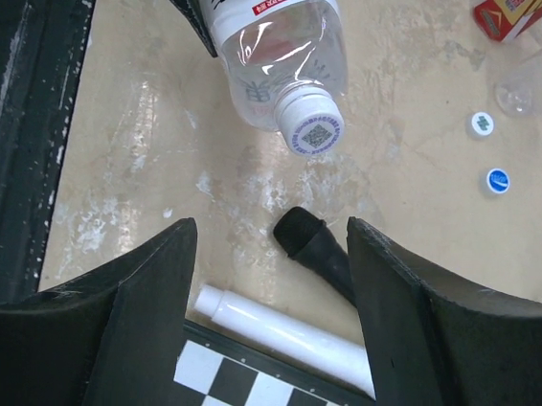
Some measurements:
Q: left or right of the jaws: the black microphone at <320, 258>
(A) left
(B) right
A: B
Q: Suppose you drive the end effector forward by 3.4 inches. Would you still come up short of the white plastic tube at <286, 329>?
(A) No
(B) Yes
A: A
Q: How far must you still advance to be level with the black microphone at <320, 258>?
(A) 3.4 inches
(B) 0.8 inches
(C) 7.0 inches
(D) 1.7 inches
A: A
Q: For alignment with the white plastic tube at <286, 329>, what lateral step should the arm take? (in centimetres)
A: right 1.2 centimetres
